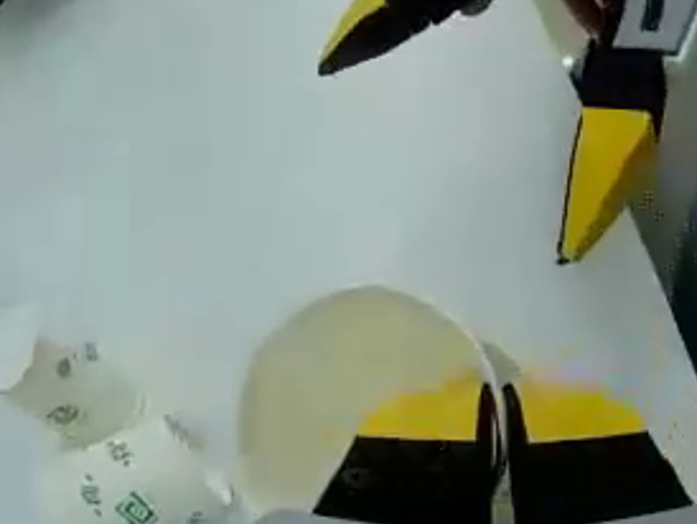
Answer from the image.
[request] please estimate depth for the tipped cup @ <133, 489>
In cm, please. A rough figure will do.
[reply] About 22 centimetres.
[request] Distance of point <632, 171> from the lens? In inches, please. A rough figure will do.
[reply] Maybe 6 inches.
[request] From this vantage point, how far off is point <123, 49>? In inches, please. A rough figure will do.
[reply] Point <123, 49> sits about 19 inches away.
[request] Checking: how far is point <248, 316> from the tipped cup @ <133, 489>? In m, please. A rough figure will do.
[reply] The distance is about 0.13 metres.
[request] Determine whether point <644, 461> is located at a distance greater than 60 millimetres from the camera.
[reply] yes
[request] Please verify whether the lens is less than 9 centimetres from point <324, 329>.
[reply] no
